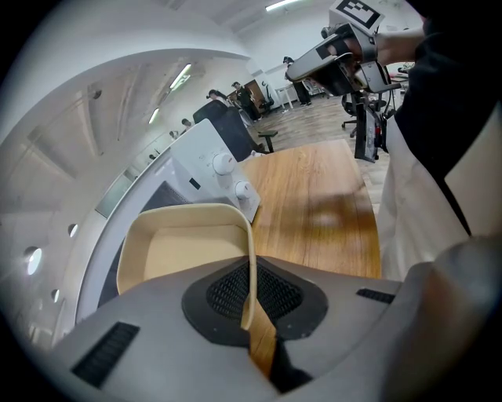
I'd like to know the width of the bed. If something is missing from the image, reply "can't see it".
can't see it
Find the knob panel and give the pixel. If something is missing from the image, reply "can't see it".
(219, 168)
